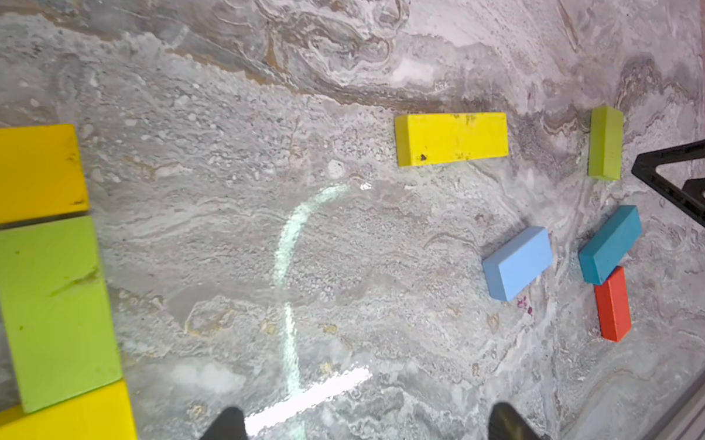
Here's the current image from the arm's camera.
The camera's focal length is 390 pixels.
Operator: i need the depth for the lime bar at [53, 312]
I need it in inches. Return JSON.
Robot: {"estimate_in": 5.7}
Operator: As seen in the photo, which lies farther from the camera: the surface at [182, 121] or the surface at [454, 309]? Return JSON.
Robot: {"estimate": "surface at [454, 309]"}
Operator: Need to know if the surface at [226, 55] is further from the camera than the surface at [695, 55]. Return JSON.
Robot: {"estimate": false}
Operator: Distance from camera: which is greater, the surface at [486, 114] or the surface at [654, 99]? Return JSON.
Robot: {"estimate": "surface at [654, 99]"}
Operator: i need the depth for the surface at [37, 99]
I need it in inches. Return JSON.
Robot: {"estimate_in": 6.0}
